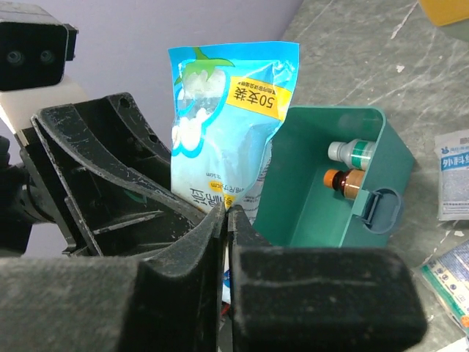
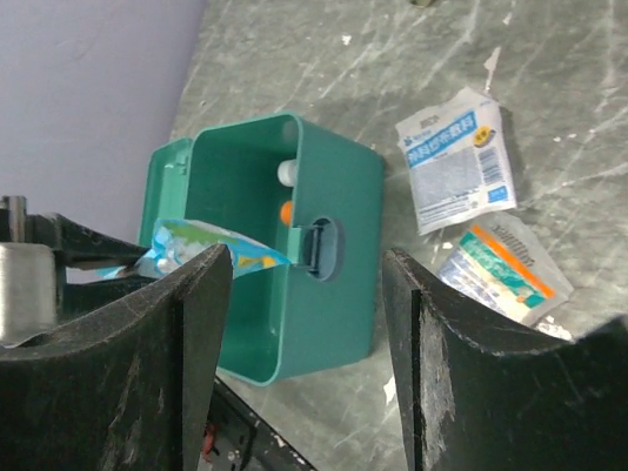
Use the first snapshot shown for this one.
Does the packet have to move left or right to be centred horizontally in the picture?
left

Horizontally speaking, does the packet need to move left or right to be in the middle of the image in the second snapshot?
left

